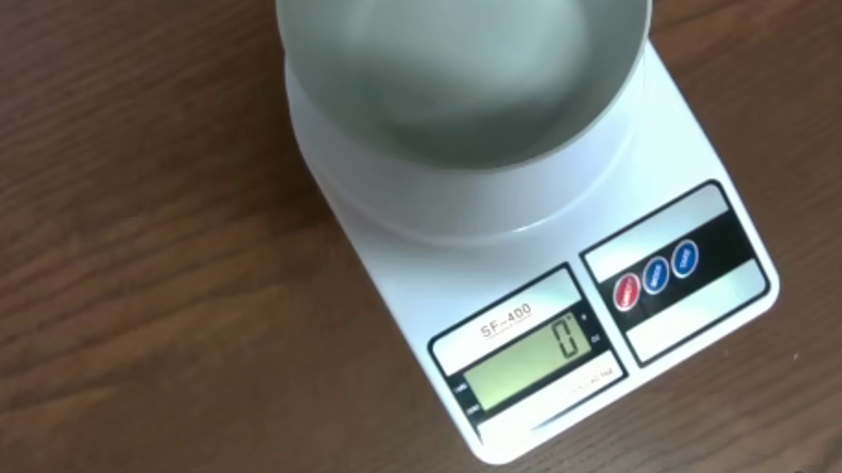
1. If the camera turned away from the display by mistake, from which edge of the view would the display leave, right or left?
right
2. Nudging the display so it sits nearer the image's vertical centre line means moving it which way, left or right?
left
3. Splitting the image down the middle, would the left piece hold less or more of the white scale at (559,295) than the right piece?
less
